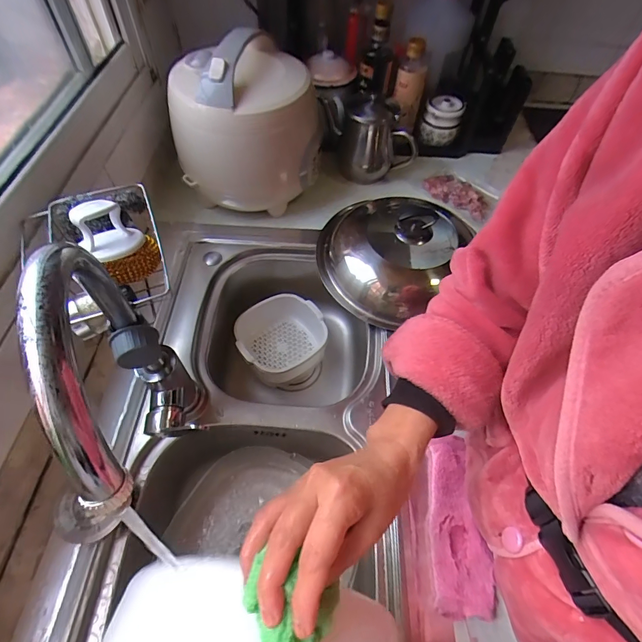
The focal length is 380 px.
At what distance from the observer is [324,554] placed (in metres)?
0.238

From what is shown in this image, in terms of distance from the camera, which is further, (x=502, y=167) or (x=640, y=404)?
(x=502, y=167)

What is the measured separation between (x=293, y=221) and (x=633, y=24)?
0.916 meters

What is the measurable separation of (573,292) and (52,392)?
274mm

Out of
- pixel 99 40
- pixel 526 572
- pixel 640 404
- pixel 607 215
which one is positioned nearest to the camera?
pixel 640 404

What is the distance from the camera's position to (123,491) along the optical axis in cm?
20.7

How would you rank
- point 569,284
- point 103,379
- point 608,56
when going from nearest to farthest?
point 569,284
point 103,379
point 608,56

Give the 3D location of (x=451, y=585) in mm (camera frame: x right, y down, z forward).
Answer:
(140, 285, 411)

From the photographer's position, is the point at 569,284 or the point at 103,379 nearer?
the point at 569,284

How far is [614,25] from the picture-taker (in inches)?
33.89

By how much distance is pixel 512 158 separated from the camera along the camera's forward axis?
843 mm

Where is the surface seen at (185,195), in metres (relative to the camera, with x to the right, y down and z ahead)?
(-0.255, -0.236, 0.718)

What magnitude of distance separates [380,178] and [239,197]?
0.986 ft

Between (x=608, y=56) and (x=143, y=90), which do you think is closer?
(x=143, y=90)

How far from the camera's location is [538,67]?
0.879m

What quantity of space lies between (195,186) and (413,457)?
0.609 m

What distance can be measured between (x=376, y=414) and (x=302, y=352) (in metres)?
0.251

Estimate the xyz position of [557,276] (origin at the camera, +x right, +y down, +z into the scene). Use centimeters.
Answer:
(13.3, -2.5, 21.6)

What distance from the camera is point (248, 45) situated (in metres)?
0.596

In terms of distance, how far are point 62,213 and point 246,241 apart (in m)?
0.314

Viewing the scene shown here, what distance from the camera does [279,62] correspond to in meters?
0.651

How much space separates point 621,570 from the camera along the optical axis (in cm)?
20.1

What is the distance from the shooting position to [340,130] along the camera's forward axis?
0.790 meters
